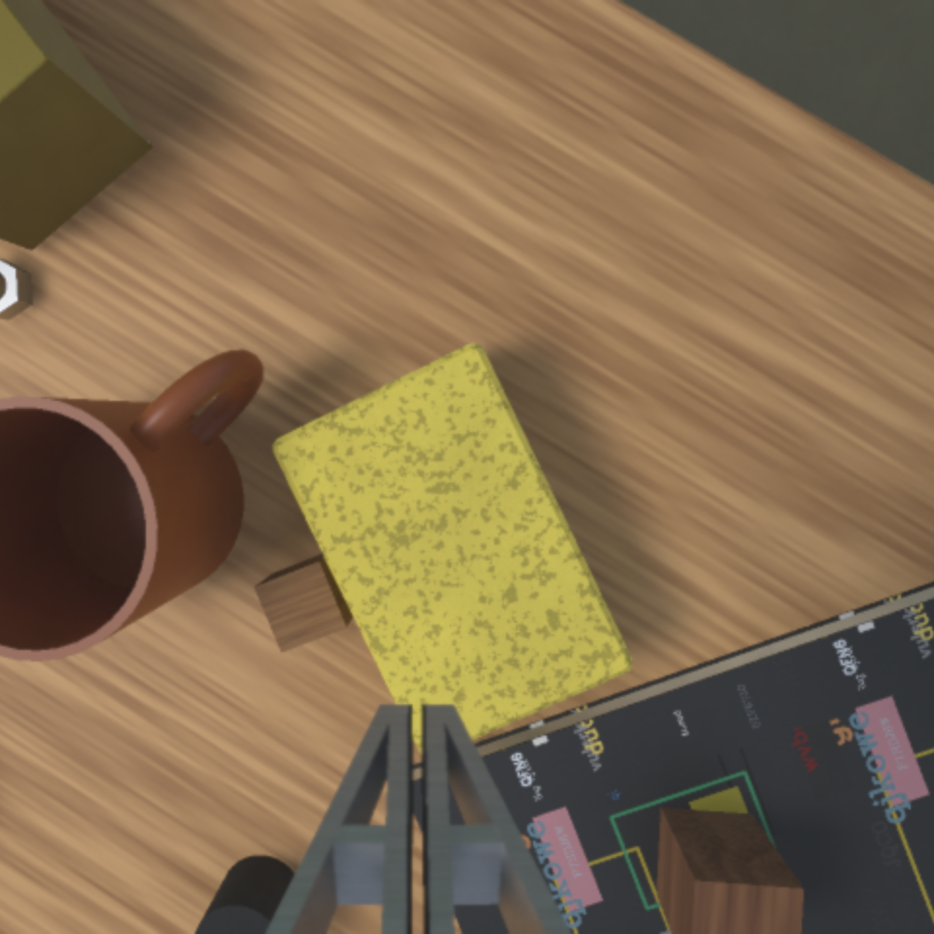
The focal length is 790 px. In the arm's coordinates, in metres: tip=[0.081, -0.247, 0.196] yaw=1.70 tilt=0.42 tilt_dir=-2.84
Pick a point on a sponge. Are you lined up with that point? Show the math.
Sponge: at (452, 547)
Where the gripper would land: (447, 568)
Offset right in the picture ≈ 0.002 m
Offset up in the picture ≈ 0.007 m
Picture right, in the arm's axes = (cos(yaw), sin(yaw)) = (cos(1.70), sin(1.70)) = (-0.129, 0.992)
Picture up, in the arm's axes = (-sin(yaw), cos(yaw)) = (-0.992, -0.129)
Move = offset right × picture right + offset up × picture up = 0.002 × (-0.129, 0.992) + 0.007 × (-0.992, -0.129) = (-0.007, 0.001) m
Goal = tip + move = (0.081, -0.247) + (-0.007, 0.001) = (0.074, -0.246) m
Length of the move = √((-0.007)² + 0.001²) = 0.007 m
Lined up (within 0.02 m)? 0.007 < 0.02, so yes
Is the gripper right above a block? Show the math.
Block: at (304, 604)
Where the gripper would land: (447, 568)
Offset right in the picture ≈ -0.048 m
Offset up in the picture ≈ -0.016 m
Picture right, in the arm's axes = (cos(yaw), sin(yaw)) = (cos(1.70), sin(1.70)) = (-0.129, 0.992)
Picture up, in the arm's axes = (-sin(yaw), cos(yaw)) = (-0.992, -0.129)
Move = offset right × picture right + offset up × picture up = -0.048 × (-0.129, 0.992) + (-0.016) × (-0.992, -0.129) = (0.022, -0.046) m
Goal = tip + move = (0.081, -0.247) + (0.022, -0.046) = (0.103, -0.293) m
Length of the move = √(0.022² + (-0.046)²) = 0.051 m
Lined up (within 0.02 m)? 0.051 ≥ 0.02, so no
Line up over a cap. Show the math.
Cap: at (248, 898)
Where the gripper would land: (447, 568)
Offset right in the picture ≈ -0.069 m
Offset up in the picture ≈ -0.118 m
Picture right, in the arm's axes = (cos(yaw), sin(yaw)) = (cos(1.70), sin(1.70)) = (-0.129, 0.992)
Picture up, in the arm's axes = (-sin(yaw), cos(yaw)) = (-0.992, -0.129)
Move = offset right × picture right + offset up × picture up = -0.069 × (-0.129, 0.992) + (-0.118) × (-0.992, -0.129) = (0.126, -0.053) m
Goal = tip + move = (0.081, -0.247) + (0.126, -0.053) = (0.207, -0.300) m
Length of the move = √(0.126² + (-0.053)²) = 0.137 m
Already lined up (within 0.02 m)? 0.137 ≥ 0.02, so no
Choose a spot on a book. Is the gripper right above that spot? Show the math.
Book: at (851, 775)
Where the gripper would land: (447, 568)
Offset right in the picture ≈ 0.135 m
Offset up in the picture ≈ -0.073 m
Picture right, in the arm's axes = (cos(yaw), sin(yaw)) = (cos(1.70), sin(1.70)) = (-0.129, 0.992)
Picture up, in the arm's axes = (-sin(yaw), cos(yaw)) = (-0.992, -0.129)
Move = offset right × picture right + offset up × picture up = 0.135 × (-0.129, 0.992) + (-0.073) × (-0.992, -0.129) = (0.055, 0.143) m
Goal = tip + move = (0.081, -0.247) + (0.055, 0.143) = (0.136, -0.104) m
Length of the move = √(0.055² + 0.143²) = 0.153 m
Lined up (within 0.02 m)? 0.153 ≥ 0.02, so no
